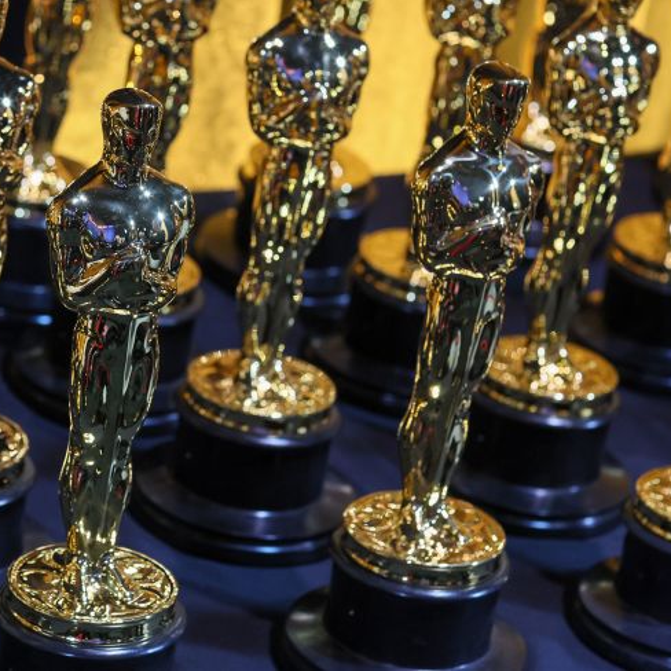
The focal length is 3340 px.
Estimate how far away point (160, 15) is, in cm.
199.5
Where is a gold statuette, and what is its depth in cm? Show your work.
Position in the image: (109, 385)
Edges: (84, 645), (129, 88)
Span in the image = sqrt((129 - 84)^2 + (645 - 88)^2) = 559 px
True span ≈ 28.0 cm
Depth = focal length * true span / span in the image = 3340 * 28.0 / 559 = 167.3 cm
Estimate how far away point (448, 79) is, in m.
2.14
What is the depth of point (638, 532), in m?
1.87
